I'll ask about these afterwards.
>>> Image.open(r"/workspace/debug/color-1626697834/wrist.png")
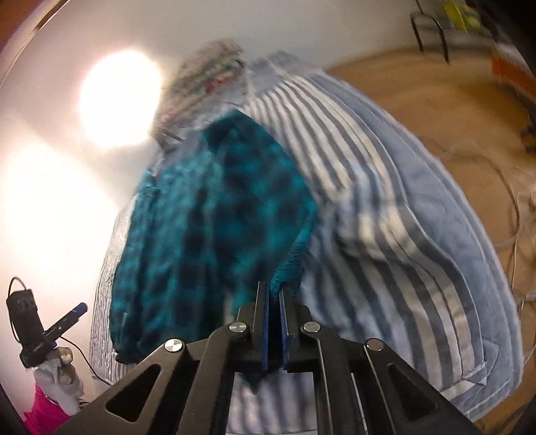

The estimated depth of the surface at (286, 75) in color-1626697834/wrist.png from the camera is 23 inches.
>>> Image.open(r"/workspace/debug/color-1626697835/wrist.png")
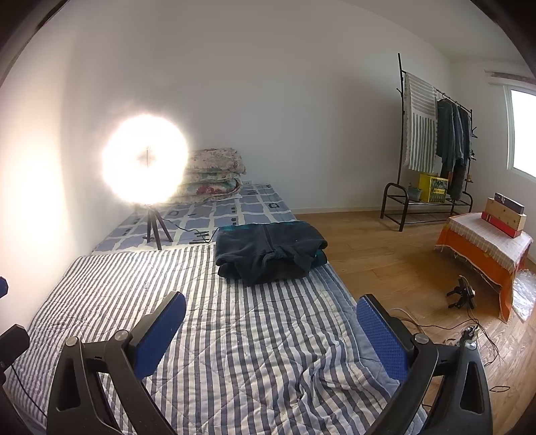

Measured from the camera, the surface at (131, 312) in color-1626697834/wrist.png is 12 inches away.
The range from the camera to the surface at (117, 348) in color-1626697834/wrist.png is 10 inches.
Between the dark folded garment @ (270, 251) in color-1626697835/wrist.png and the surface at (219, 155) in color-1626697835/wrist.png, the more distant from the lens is the surface at (219, 155) in color-1626697835/wrist.png.
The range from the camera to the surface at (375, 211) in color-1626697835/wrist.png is 81 inches.
